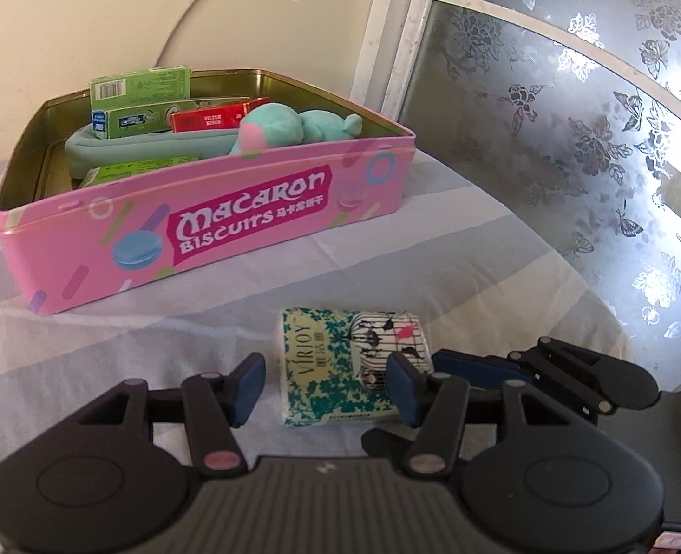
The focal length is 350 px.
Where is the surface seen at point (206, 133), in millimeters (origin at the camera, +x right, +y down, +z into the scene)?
(-109, -119, 257)

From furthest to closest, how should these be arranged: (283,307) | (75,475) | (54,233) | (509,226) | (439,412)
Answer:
(509,226), (283,307), (54,233), (439,412), (75,475)

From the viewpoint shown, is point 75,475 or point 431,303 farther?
point 431,303

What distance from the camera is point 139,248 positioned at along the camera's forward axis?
6.30 inches

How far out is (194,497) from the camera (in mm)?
49

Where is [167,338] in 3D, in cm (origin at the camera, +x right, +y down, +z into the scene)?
(-8.7, 3.1, 15.9)

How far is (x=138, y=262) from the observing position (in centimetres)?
16.5

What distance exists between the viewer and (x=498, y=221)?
1.073ft

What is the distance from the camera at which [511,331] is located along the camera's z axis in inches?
8.66

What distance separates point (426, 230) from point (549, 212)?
0.272m

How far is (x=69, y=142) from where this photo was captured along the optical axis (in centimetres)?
21.4

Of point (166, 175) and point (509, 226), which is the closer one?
point (166, 175)

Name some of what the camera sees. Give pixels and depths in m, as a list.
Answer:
- plush toy [285, 125]: 0.219 m
- pink tin [77, 256]: 0.136 m
- tissue pack [342, 367]: 0.150 m

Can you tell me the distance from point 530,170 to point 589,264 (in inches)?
6.19

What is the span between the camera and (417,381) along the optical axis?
105 mm

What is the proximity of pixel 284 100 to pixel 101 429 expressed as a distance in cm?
40.1

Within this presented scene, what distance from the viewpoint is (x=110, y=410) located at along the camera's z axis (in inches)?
2.82

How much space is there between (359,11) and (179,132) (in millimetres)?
399
